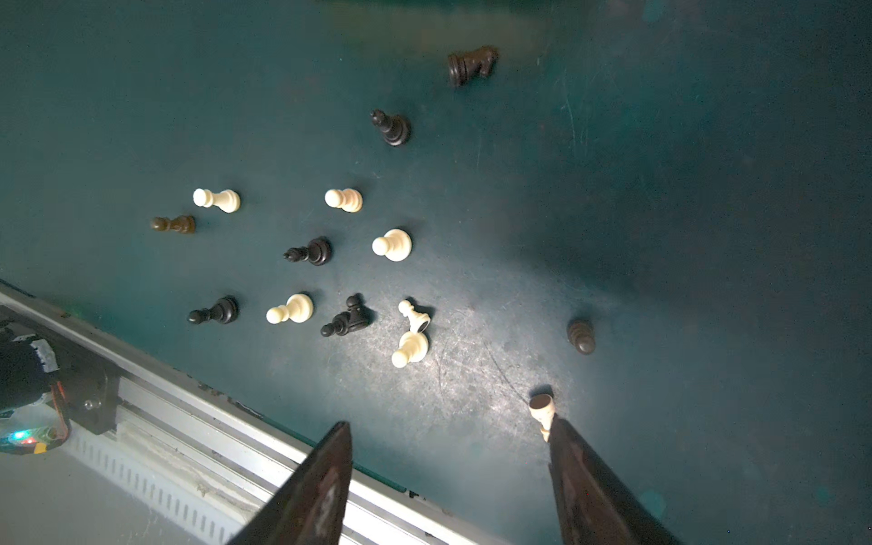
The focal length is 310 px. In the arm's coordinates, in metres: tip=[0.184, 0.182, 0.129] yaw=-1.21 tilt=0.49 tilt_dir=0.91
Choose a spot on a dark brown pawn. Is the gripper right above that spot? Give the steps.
Dark brown pawn: pixel (183, 224)
Spot straight below the gripper: (490, 337)
Error right in the picture ≈ -0.263 m
Error up in the picture ≈ 0.077 m
Picture right, in the arm's axes = (cos(yaw), sin(yaw)) = (cos(-1.21), sin(-1.21)) = (0.353, -0.936)
Picture up, in the arm's axes = (-sin(yaw), cos(yaw)) = (0.936, 0.353)
Move = error right × picture right + error up × picture up = -0.263 × (0.353, -0.936) + 0.077 × (0.936, 0.353) = (-0.021, 0.273) m
New position = tip + move = (0.184, 0.182) + (-0.021, 0.273) = (0.163, 0.455) m
Length of the move = √((-0.021)² + 0.273²) = 0.274 m
Lined up (within 0.02 m)? 0.274 ≥ 0.02, so no
